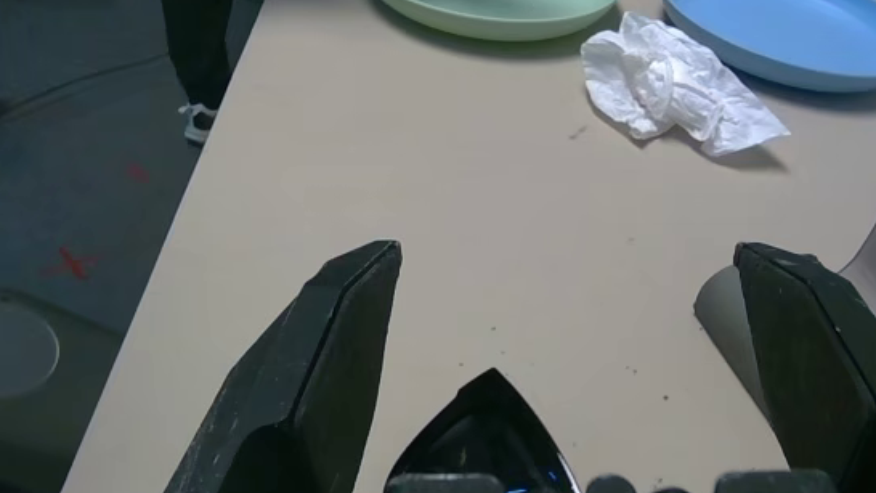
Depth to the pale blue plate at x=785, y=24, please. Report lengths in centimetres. 48.4 centimetres from the camera.
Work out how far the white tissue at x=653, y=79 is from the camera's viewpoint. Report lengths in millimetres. 340 millimetres, roughly.
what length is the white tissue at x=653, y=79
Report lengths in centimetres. Around 9.5 centimetres, longest side.
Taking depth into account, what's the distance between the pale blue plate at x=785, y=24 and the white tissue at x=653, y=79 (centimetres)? roughly 21.1 centimetres
